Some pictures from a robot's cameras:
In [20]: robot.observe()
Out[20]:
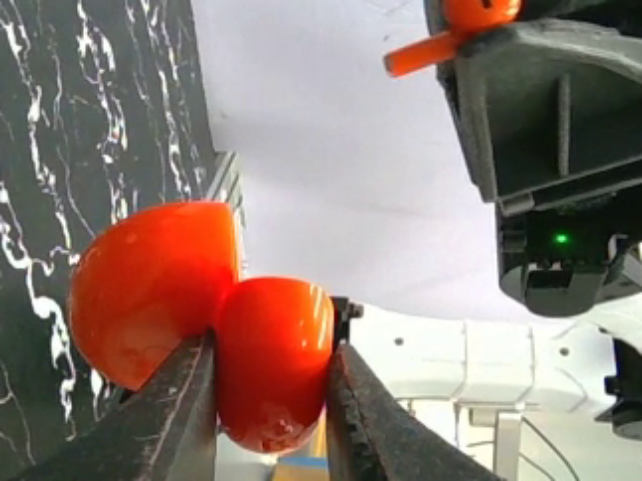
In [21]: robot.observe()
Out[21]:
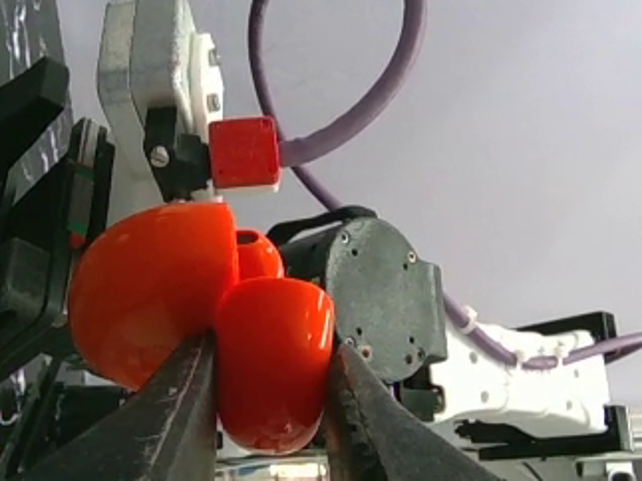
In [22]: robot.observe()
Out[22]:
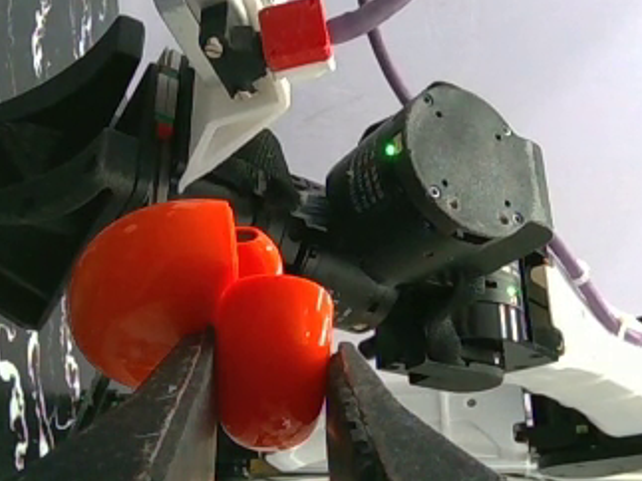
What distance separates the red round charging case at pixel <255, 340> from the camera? I'd say 13.1 centimeters.
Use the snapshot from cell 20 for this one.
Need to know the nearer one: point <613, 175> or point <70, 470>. That's point <70, 470>.
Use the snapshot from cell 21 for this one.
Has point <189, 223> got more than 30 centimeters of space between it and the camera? No
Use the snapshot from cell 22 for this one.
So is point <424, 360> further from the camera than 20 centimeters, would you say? Yes
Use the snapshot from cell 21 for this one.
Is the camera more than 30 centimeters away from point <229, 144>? No
